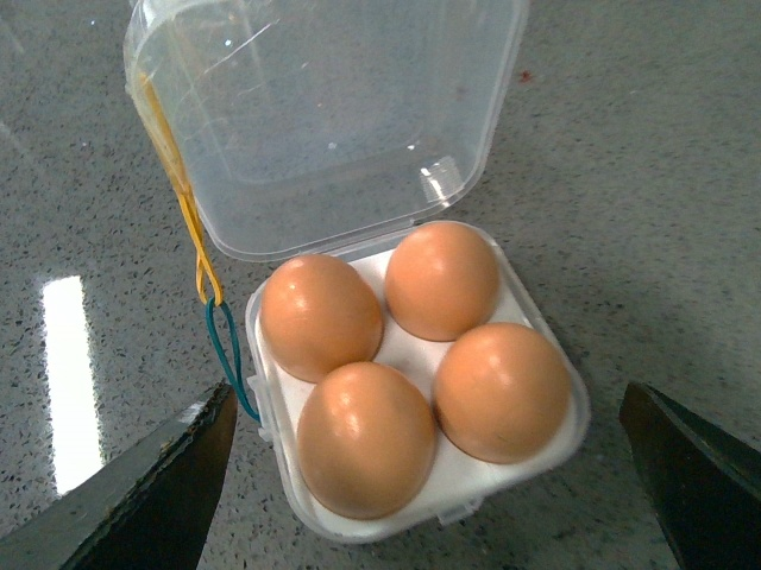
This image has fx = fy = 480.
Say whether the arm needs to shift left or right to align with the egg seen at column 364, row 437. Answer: That's left.
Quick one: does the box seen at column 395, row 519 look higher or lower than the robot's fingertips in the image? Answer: The box seen at column 395, row 519 is lower in the image.
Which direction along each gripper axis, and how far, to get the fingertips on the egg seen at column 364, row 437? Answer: You'd move 1.2 centimetres left, 2.8 centimetres down and 1.4 centimetres forward.
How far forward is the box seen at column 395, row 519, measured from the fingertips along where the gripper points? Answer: About 1.0 centimetres.
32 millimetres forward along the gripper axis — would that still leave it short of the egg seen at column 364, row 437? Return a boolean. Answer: False
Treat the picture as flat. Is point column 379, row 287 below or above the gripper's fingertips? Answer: In the picture, point column 379, row 287 is above the gripper's fingertips.
